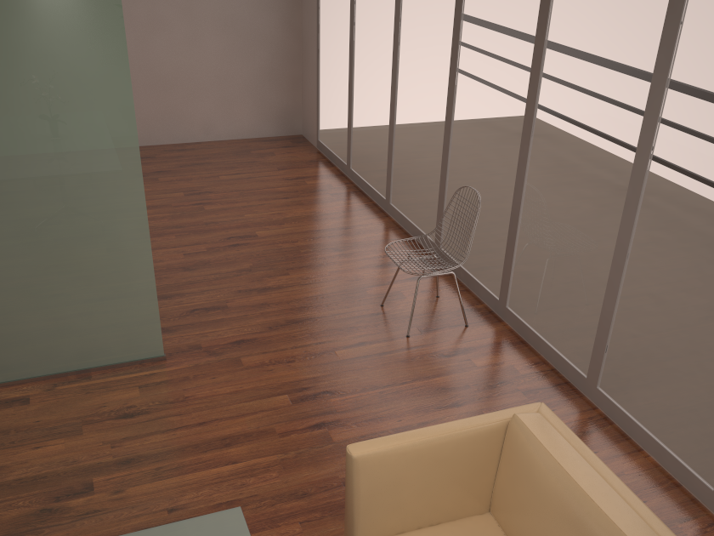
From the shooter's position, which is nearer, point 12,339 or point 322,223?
point 12,339

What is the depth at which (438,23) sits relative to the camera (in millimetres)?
5570

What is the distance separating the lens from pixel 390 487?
2756 millimetres

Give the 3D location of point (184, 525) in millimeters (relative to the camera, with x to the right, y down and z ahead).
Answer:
(-619, 922, 2643)

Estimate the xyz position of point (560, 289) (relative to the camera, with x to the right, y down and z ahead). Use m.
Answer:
(1.23, 0.13, 4.51)

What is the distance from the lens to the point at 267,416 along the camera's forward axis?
415cm

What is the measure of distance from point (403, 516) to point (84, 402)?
7.27ft

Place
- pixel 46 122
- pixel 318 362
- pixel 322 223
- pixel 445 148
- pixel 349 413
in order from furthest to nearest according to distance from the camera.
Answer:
1. pixel 322 223
2. pixel 445 148
3. pixel 318 362
4. pixel 349 413
5. pixel 46 122

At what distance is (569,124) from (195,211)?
146 inches

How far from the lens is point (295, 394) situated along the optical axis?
14.2 feet

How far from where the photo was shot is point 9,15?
362cm

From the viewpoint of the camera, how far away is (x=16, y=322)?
4.22 metres

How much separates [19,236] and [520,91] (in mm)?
3003

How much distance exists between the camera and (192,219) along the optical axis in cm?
667

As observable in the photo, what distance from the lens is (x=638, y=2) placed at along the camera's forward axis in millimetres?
3652

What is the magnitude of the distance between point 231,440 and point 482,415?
5.26 feet

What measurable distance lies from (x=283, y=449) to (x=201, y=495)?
51 centimetres

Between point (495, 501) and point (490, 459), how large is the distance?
18 centimetres

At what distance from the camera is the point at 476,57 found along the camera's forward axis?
16.8 ft

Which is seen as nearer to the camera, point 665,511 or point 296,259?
point 665,511

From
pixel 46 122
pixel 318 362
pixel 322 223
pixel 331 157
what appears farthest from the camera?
pixel 331 157

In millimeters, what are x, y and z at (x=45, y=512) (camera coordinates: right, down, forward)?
(-1447, 1134, 3442)

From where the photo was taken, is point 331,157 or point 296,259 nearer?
point 296,259
